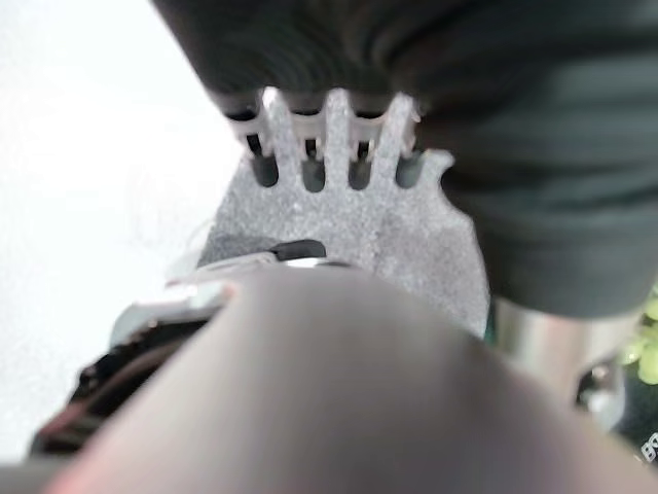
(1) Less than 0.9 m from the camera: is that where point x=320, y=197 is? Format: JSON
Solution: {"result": true}
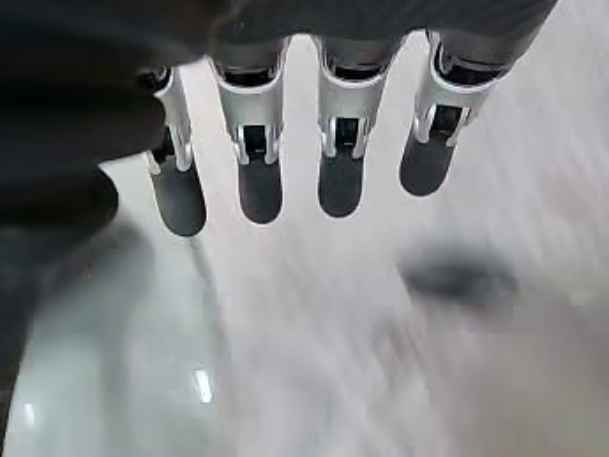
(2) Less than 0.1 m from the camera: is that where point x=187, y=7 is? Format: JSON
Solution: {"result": true}
